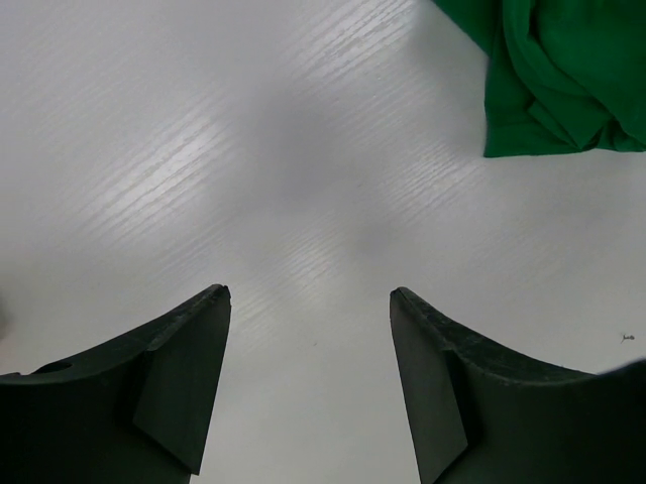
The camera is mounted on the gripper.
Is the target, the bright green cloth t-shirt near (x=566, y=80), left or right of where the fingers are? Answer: right
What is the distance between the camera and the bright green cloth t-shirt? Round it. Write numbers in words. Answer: twenty-one centimetres
